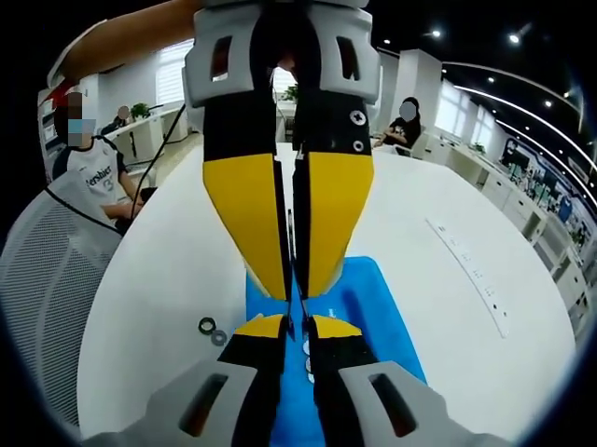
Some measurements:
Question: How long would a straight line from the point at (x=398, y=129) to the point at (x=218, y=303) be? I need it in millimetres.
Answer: 2383

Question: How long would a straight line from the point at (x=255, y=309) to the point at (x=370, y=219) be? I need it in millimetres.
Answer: 257

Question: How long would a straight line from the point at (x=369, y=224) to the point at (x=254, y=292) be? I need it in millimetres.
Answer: 233

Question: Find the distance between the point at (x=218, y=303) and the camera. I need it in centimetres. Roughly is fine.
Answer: 18

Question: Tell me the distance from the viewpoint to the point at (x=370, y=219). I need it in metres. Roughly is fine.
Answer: 0.33

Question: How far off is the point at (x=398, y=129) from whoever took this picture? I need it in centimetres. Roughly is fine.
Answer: 186

